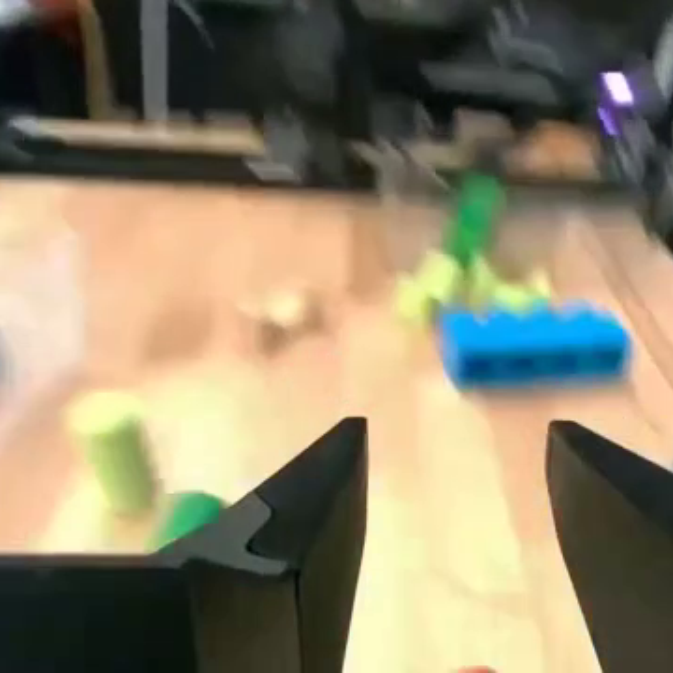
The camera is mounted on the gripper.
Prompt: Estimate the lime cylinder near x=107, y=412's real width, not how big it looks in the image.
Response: Approximately 3 cm.

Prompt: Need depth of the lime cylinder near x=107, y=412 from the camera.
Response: The depth is 28 cm.

